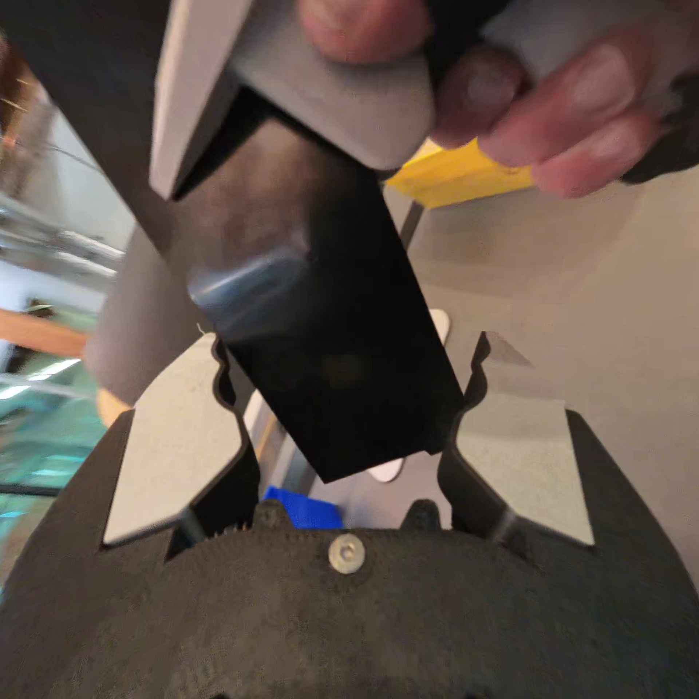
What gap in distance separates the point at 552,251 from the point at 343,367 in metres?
0.275

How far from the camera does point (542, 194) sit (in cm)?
30.5

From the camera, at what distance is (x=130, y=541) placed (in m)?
0.054

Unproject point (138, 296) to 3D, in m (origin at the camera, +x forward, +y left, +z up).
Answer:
(0.386, 0.278, 0.069)

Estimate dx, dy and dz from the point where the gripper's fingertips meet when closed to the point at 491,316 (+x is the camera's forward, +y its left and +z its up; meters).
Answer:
(0.166, -0.149, 0.025)

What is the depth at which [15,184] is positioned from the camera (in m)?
2.967

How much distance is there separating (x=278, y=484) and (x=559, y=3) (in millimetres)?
675

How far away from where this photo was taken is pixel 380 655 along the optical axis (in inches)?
1.53

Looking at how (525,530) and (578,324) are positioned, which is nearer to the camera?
(525,530)

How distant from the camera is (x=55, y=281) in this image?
9.909 feet

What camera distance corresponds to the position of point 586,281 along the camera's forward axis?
242 millimetres

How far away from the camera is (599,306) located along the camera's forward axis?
0.749 feet

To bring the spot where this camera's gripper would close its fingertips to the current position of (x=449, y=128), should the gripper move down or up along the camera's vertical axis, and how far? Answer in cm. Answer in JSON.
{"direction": "up", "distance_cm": 6.4}

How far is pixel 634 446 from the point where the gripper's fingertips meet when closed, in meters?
0.199

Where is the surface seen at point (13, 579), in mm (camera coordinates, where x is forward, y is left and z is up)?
(49, 56, -39)

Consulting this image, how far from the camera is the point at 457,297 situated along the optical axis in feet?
1.175

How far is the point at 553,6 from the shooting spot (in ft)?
0.229

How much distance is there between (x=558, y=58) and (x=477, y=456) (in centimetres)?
10.4

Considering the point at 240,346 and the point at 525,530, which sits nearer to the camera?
the point at 525,530

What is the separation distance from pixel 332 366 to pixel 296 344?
16mm

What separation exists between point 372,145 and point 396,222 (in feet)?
1.701

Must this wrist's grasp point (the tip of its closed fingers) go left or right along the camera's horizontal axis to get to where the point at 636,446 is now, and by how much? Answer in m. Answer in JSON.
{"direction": "right", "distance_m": 0.181}

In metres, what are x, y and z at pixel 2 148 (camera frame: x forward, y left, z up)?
(2.526, 2.993, 1.729)

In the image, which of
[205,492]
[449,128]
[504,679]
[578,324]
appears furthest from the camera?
[578,324]

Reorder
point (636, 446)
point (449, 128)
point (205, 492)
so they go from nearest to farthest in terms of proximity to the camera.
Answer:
1. point (205, 492)
2. point (449, 128)
3. point (636, 446)

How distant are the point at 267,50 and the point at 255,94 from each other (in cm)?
1.5

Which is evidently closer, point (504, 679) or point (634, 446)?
point (504, 679)
